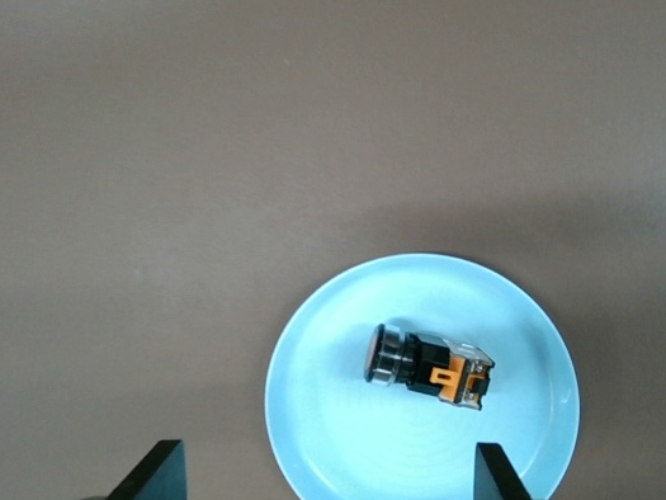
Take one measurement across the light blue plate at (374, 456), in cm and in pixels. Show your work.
True size ≈ 18.6 cm
Edge pixels: (296, 493), (543, 312)
Size in the image = √((543 − 296)² + (493 − 312)²) = 306 px
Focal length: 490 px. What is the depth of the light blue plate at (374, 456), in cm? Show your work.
Distance from the camera = focal length × true size ÷ size in the image = 490 × 18.6 ÷ 306 = 29.8 cm
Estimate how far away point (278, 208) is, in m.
0.308
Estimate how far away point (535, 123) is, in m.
0.288
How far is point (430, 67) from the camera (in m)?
0.291
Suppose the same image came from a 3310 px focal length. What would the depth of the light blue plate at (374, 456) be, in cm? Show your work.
Distance from the camera = focal length × true size ÷ size in the image = 3310 × 18.6 ÷ 306 = 201.2 cm
